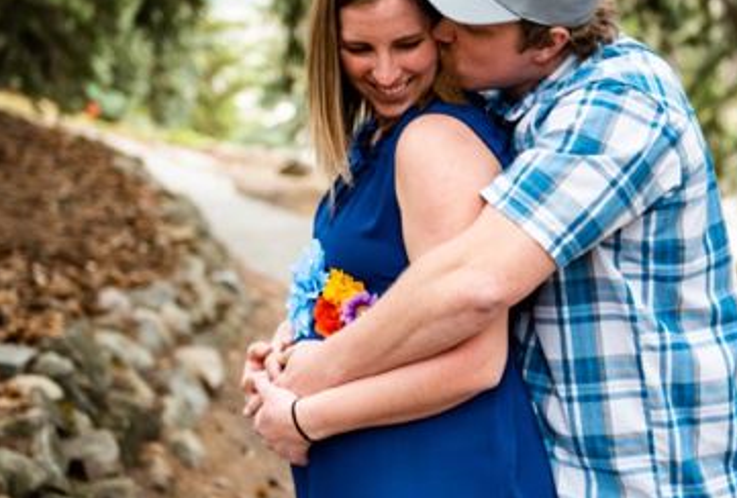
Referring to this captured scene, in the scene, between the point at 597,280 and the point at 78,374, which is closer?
the point at 597,280

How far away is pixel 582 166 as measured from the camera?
2282mm

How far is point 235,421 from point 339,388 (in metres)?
6.34

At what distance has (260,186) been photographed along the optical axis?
68.0 feet

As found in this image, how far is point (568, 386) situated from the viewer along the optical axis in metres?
2.45

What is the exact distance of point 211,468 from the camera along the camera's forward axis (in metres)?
7.70

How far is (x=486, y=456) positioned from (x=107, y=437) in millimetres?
4442

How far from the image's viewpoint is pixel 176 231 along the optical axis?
12672 millimetres

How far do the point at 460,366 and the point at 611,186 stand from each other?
395 mm

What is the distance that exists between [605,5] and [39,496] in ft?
12.1

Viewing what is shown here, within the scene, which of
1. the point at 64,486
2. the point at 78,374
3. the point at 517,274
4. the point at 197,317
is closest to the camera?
the point at 517,274

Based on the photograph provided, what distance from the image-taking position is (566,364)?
245 centimetres

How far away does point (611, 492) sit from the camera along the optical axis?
2.43 m

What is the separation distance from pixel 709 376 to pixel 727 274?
20 cm

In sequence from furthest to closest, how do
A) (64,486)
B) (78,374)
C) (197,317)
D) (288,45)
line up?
(288,45), (197,317), (78,374), (64,486)

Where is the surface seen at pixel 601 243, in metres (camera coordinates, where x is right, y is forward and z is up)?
(0.40, 2.39, 0.01)

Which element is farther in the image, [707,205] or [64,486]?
[64,486]

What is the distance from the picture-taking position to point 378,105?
2.54 m

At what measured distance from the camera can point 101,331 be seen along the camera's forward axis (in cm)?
831

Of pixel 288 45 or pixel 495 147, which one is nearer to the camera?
pixel 495 147

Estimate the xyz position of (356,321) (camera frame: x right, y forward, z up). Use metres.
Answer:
(-0.02, 2.45, -0.13)

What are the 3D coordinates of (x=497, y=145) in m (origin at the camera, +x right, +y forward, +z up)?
(0.23, 2.50, 0.19)

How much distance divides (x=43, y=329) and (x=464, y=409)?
18.4 ft
